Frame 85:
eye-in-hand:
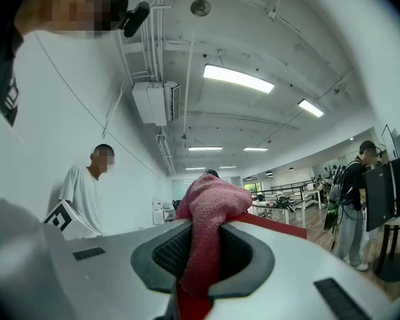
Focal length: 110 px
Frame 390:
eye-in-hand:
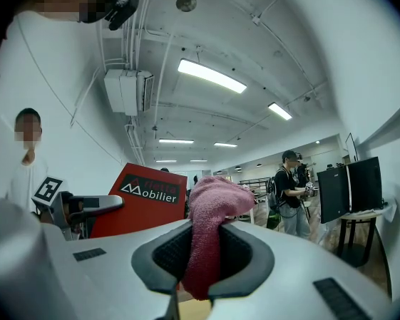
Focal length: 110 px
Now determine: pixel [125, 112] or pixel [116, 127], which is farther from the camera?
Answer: Pixel [116, 127]
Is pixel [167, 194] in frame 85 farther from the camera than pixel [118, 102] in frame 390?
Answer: Yes
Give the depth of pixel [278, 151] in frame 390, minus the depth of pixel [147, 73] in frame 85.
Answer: 2.58 metres
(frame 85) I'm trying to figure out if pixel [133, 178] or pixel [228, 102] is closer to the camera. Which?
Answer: Pixel [133, 178]
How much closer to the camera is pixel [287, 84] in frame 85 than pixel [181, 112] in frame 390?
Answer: 1.45 metres
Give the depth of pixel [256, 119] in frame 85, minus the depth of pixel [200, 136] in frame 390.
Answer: -1.85 metres
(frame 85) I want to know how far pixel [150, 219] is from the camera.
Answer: 2.81 metres
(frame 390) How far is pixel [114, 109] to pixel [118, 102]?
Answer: 0.23 metres
